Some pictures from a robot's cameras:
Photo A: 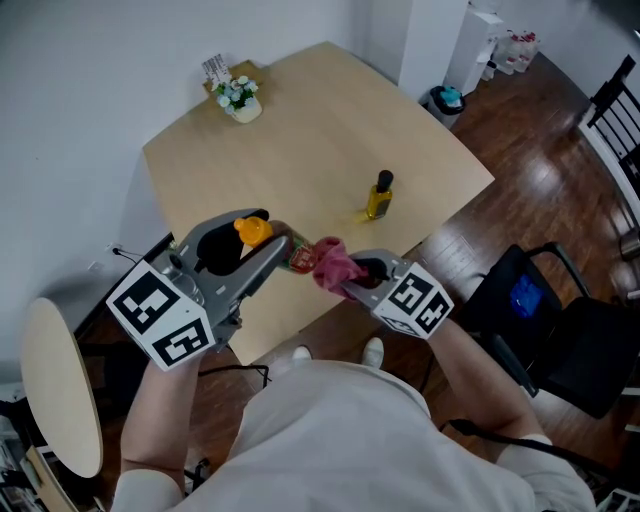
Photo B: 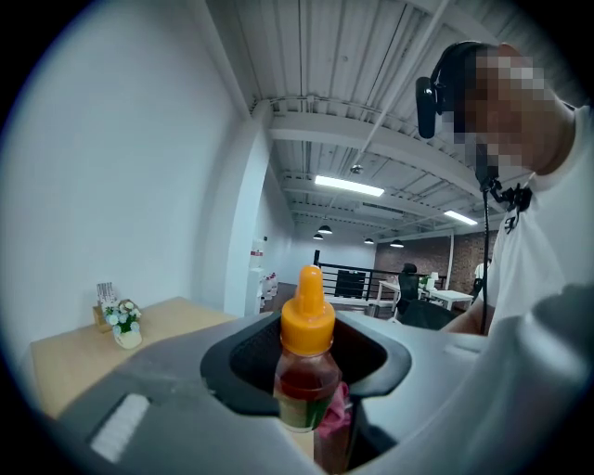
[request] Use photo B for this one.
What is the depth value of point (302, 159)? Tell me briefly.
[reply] Depth: 246 centimetres.
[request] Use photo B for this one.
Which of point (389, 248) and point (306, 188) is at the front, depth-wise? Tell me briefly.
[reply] Looks like point (306, 188).
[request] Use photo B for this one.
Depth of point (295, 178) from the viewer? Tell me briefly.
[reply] Depth: 320 centimetres.
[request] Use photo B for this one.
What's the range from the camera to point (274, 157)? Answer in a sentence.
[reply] It's about 234 centimetres away.
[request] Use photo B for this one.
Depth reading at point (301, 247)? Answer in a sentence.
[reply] I'd say 444 centimetres.
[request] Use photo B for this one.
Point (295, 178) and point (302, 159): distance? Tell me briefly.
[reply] Straight line: 76 centimetres.
